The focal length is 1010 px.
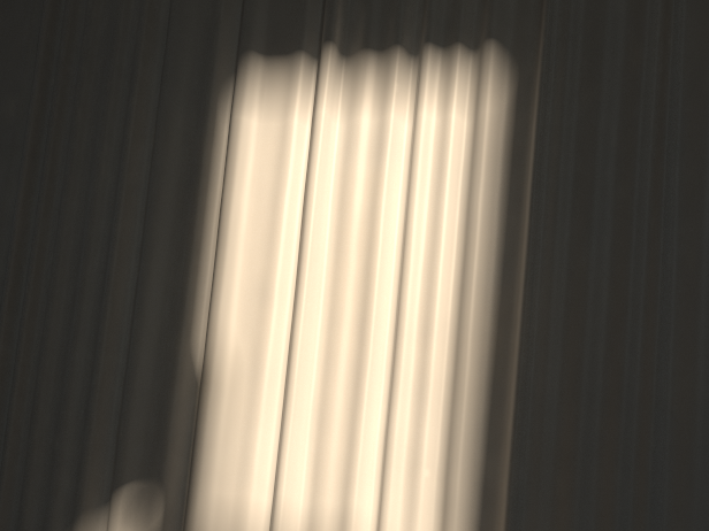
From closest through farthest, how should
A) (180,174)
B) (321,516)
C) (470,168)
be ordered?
(321,516) < (470,168) < (180,174)

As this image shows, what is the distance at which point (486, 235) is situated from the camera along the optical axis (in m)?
6.15

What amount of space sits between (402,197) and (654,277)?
1.60 metres

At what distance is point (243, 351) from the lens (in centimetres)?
639

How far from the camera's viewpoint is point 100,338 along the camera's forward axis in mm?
6615

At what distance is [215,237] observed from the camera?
672cm

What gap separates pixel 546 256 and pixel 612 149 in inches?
28.5

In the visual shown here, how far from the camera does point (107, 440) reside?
21.4ft

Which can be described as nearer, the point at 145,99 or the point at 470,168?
the point at 470,168

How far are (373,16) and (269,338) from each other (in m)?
2.15

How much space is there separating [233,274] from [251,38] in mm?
1582

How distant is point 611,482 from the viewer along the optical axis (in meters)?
5.54

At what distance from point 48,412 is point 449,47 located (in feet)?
11.5

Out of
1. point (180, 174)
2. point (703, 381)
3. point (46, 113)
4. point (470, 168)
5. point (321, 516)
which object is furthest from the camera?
point (46, 113)

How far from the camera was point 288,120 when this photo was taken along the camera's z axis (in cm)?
671

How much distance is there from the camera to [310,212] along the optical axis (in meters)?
6.43

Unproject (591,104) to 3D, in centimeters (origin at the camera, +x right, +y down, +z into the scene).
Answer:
(138, -93, 621)

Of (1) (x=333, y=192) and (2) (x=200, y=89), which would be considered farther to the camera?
(2) (x=200, y=89)

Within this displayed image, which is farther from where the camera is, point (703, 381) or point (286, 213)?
point (286, 213)

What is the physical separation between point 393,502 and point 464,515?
1.39 ft

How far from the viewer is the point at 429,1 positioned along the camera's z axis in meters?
6.65

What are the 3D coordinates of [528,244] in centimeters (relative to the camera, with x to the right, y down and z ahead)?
(100, -11, 599)

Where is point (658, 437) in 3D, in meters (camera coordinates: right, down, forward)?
(1.67, 0.94, 5.56)
